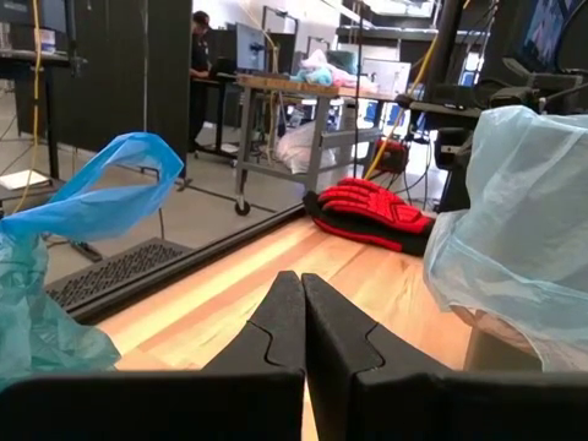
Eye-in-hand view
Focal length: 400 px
> Say the depth of point [267, 212]. Give it in mm. No need to be exact. Return JSON.
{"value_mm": 2700}
> Ranking point [83, 120] and point [535, 123] by distance from the camera, which comes out farther? Return JSON.
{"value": "point [83, 120]"}
> I'm wondering how far point [185, 327] is from point [188, 319]. Give it in mm. No need to be exact. Return JSON.
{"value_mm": 13}
> Give me the difference in range between point [185, 327] and point [80, 211], the first being farther. Give it in mm. No need to be exact. Return JSON.
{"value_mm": 193}
> What's the range from the camera to point [126, 119]? Give it in mm. No need to be exact. Return JSON.
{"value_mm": 3420}
> Checking: how far is point [188, 319] from my camera right now? Give it in mm. No need to be exact. Return JSON.
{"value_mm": 380}
> I'd like to know the distance between point [535, 123] and point [80, 211]. Give it in mm. No need to be exact. Return JSON.
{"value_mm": 217}
